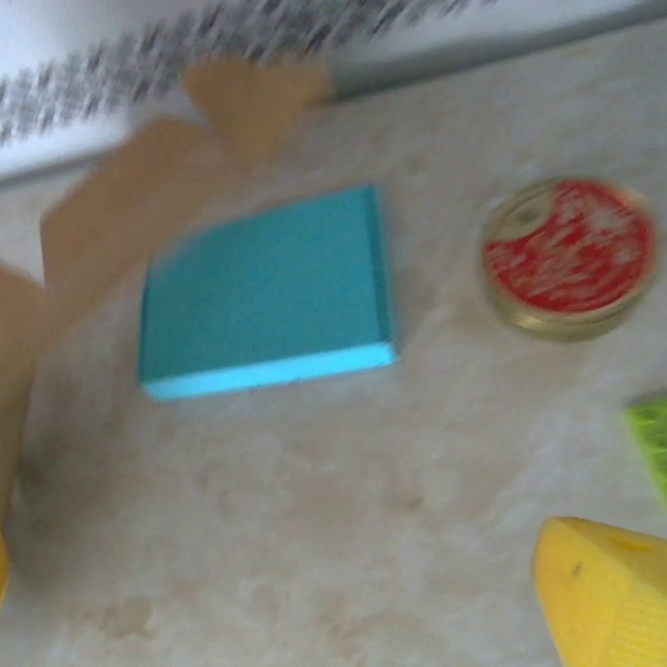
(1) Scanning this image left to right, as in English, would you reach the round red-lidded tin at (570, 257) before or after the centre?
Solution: After
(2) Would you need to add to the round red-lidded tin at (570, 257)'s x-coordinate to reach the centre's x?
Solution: No
